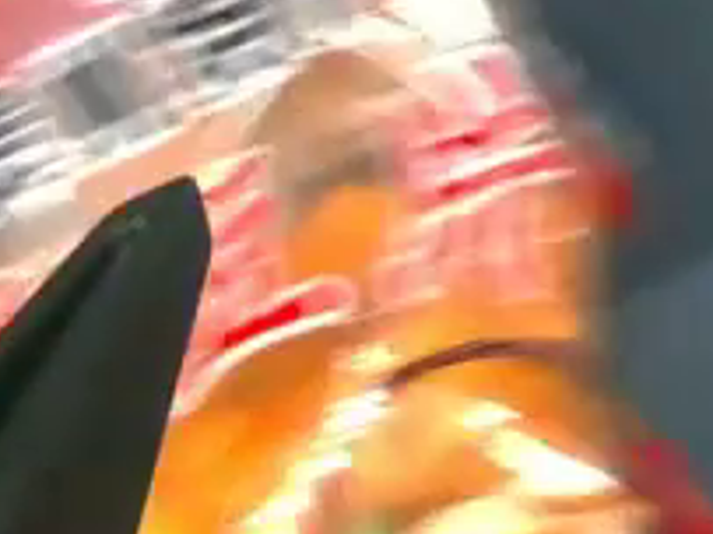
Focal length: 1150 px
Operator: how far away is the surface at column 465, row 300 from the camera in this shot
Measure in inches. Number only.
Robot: 8.4
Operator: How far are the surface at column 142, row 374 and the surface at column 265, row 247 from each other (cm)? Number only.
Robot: 11.8
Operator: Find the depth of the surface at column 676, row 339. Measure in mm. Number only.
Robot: 285
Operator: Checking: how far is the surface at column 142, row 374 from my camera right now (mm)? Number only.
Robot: 111
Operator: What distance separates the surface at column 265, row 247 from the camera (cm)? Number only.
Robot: 22.8
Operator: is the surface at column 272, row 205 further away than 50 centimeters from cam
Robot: No.
